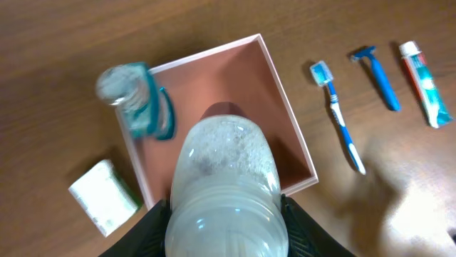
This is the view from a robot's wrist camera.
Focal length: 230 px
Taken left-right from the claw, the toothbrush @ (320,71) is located 146 mm to the right.
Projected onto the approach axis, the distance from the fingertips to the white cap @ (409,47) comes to 330 mm.
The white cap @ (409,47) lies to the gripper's right.
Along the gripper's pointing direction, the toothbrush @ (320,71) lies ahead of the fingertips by 300 mm.
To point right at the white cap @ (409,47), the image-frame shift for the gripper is up.
